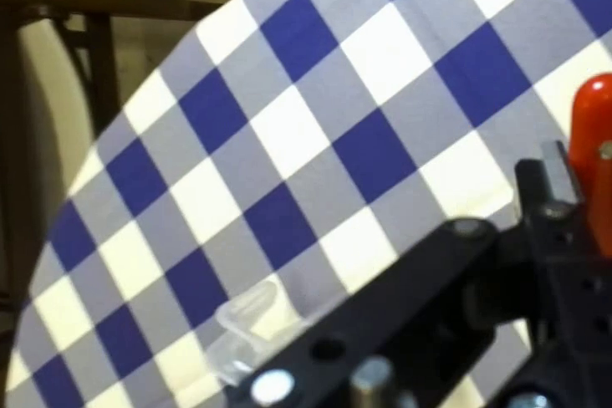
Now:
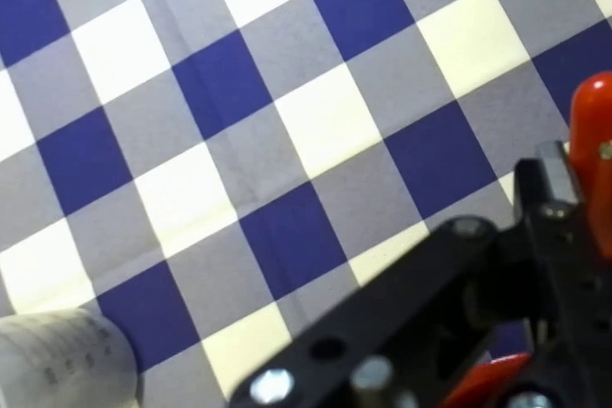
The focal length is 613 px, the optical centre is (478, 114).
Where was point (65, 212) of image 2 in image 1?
[367, 201]
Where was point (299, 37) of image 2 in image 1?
[549, 19]
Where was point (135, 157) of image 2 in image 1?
[416, 149]
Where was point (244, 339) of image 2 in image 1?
hidden
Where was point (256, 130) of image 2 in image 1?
[520, 114]
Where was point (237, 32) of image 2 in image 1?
[488, 23]
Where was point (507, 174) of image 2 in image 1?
out of view
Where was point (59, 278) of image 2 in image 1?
[373, 256]
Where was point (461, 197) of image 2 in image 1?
out of view
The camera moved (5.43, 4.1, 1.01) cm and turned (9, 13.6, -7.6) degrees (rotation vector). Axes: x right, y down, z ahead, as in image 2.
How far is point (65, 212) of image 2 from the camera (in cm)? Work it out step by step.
Match in image 1: (367, 201)
Lens distortion: small
With the camera's turn undone = (367, 201) rotated by (-9, -13.6, 7.6) degrees = (181, 286)
Shift in x = 181 − 65 = 116 px
Pixels from centre = 181 − 478 = -297 px
Depth = (focal length × move right − pixels from centre × move ahead) ÷ shift = (613 × 5.43 − (-297) × 1.01) ÷ 116 = (3328.59 − (-299.97)) ÷ 116 = 3628.56 ÷ 116 = 31.3 cm
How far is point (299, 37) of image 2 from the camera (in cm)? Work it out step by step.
Match in image 1: (549, 19)
Lens distortion: small
With the camera's turn undone = (549, 19) rotated by (-9, -13.6, 7.6) degrees = (408, 117)
Shift in x = 408 − 299 = 109 px
Pixels from centre = 408 − 478 = -70 px
Depth = (focal length × move right − pixels from centre × move ahead) ÷ shift = (613 × 5.43 − (-70) × 1.01) ÷ 109 = (3328.59 − (-70.7)) ÷ 109 = 3399.29 ÷ 109 = 31.2 cm
